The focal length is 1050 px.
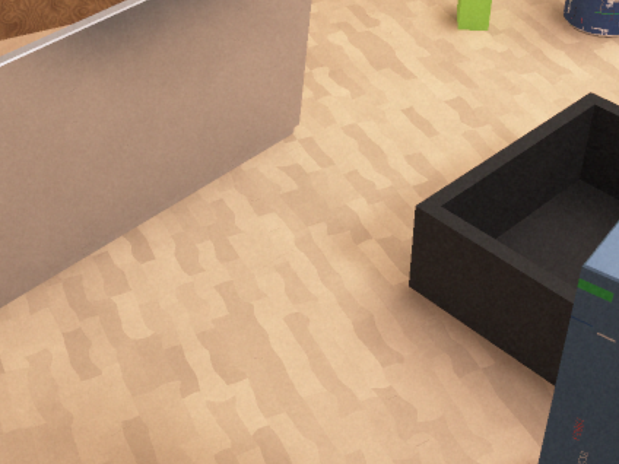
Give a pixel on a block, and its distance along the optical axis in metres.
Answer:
[473,5], 1.014 metres

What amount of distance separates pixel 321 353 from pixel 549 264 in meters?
0.187

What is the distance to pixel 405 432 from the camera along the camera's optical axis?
662mm

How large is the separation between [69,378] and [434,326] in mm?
249

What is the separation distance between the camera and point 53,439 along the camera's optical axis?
25.83 inches

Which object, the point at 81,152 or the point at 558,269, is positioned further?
the point at 558,269

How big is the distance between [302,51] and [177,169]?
0.141m

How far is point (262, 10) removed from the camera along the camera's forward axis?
30.30 inches

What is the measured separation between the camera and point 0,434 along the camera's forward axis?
0.659m

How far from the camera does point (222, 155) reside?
0.838 metres

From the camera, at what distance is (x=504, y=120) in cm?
91.7

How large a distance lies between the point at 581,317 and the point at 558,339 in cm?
30.3

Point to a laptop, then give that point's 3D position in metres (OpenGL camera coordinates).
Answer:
(101,123), at (-0.141, 0.074, -0.708)

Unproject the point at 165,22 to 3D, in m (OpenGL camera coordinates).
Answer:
(-0.096, 0.140, -0.699)

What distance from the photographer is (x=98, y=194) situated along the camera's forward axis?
2.458 ft

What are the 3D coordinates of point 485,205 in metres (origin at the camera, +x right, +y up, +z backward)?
(0.125, 0.019, -0.756)

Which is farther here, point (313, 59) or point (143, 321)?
point (313, 59)

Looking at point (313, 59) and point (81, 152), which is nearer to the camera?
point (81, 152)

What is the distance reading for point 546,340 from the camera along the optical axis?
676mm
